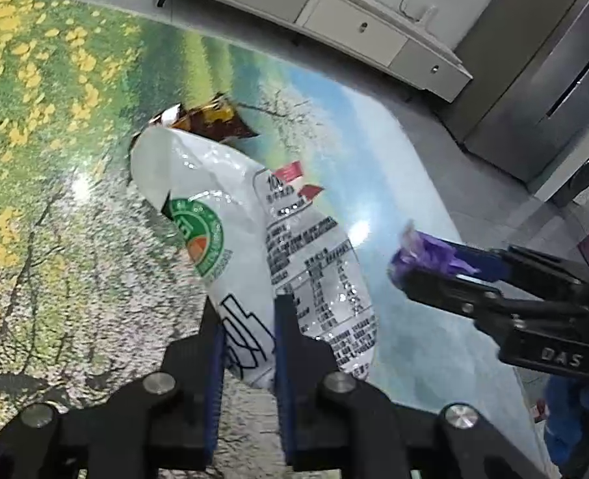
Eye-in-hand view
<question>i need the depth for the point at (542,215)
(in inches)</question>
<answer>roughly 103 inches</answer>
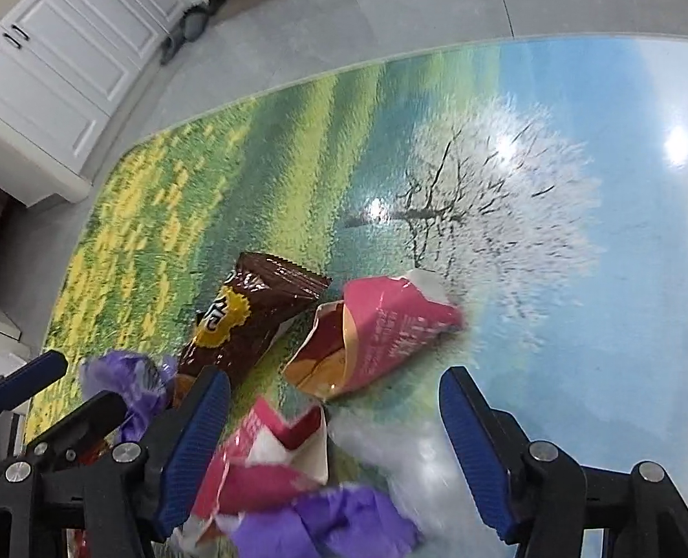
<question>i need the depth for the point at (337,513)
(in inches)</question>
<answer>roughly 5 inches</answer>
